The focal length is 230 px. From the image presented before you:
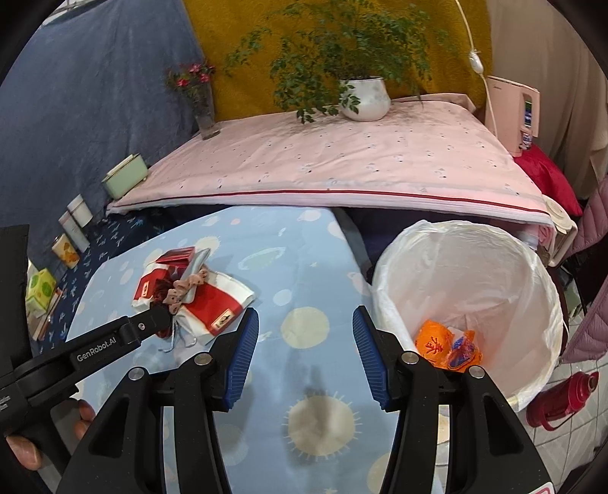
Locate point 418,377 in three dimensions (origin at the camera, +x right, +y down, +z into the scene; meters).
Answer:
(0.038, 0.041, 0.065)

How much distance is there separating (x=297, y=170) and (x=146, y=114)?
3.102 ft

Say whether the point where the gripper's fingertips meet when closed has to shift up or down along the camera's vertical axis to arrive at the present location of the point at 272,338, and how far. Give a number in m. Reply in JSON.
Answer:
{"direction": "down", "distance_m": 0.053}

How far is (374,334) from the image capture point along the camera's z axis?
0.093 m

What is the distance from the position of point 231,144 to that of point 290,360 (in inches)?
29.19

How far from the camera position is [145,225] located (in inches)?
26.25

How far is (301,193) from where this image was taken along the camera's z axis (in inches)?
15.40

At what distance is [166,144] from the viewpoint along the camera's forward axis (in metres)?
0.942

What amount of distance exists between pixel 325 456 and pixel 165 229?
0.845 meters

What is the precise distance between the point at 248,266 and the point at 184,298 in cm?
11.1

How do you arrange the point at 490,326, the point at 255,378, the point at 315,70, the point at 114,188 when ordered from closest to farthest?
1. the point at 255,378
2. the point at 490,326
3. the point at 315,70
4. the point at 114,188

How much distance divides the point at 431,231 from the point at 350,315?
154mm

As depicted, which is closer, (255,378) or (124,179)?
(255,378)

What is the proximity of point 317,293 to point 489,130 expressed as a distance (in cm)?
71.5

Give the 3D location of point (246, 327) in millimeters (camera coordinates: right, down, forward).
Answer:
(-26, 32, 100)

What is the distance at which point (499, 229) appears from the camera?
9.66 inches

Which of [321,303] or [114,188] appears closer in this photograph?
[321,303]

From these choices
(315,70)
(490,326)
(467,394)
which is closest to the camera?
(467,394)

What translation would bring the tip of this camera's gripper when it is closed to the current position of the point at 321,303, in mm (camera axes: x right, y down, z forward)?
(17, 17, 132)

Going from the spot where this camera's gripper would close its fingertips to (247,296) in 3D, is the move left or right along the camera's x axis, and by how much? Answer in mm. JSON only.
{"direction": "left", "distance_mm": 67}

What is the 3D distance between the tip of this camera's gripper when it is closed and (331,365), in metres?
0.107

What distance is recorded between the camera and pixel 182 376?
6.4cm

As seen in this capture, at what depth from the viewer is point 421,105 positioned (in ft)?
2.168

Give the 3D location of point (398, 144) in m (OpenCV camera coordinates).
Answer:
(0.205, -0.246, 0.453)

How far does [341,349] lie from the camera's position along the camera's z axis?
0.218 metres

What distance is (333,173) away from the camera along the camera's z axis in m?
0.395

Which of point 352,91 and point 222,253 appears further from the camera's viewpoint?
point 352,91
